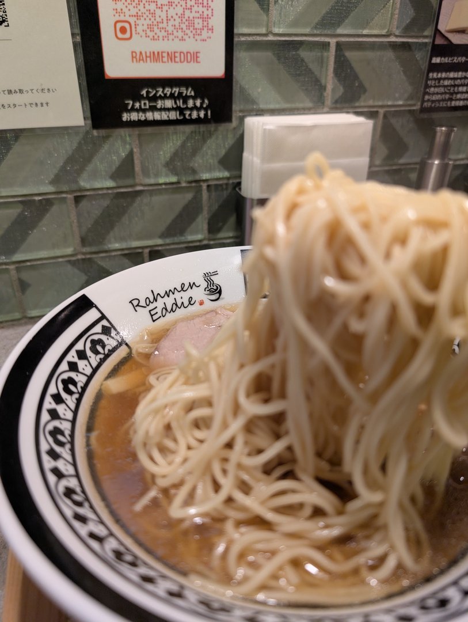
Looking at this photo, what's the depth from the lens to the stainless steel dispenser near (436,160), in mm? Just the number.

589

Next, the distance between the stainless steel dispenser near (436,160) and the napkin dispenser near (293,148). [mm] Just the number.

156

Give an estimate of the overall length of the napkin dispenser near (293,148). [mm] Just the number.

116

